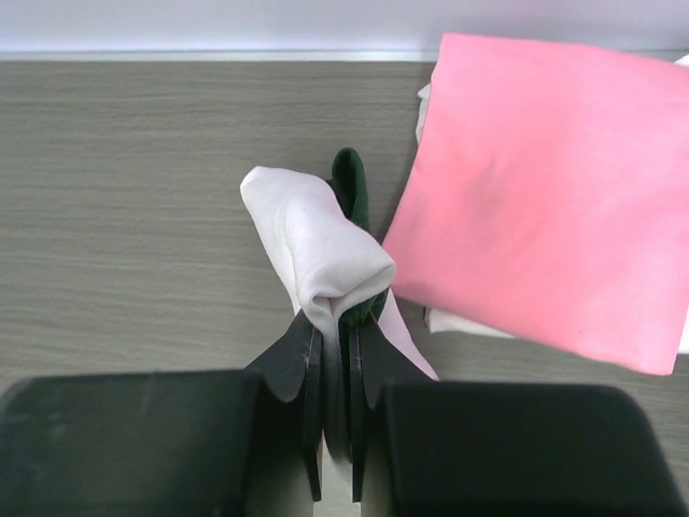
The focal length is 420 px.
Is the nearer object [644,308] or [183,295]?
[644,308]

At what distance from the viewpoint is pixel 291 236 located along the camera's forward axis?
0.137 metres

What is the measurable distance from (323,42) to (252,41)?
6.9 centimetres

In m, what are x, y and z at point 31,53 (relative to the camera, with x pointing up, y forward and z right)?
(0.218, 0.446, -0.335)

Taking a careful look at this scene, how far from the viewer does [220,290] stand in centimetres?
39.1

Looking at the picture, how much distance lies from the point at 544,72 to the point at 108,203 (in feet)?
1.329

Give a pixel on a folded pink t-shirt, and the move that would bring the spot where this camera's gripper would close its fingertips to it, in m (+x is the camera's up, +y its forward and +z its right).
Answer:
(538,183), offset (0.072, 0.158, 0.144)

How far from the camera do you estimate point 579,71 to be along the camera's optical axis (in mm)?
303

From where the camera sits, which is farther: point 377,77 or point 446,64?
point 377,77

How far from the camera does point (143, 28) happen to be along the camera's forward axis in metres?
0.394

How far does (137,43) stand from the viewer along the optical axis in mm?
418

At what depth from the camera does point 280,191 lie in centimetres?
15.7

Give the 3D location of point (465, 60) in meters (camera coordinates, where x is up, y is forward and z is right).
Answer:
(0.150, 0.319, 0.091)

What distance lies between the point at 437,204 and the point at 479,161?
4.5 cm

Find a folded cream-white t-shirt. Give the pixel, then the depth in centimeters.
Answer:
(318, 253), 12.2 centimeters

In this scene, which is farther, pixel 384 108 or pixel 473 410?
pixel 384 108

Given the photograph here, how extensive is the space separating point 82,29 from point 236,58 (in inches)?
5.98

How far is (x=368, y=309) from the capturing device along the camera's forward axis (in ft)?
0.397

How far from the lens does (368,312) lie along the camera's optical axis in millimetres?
123
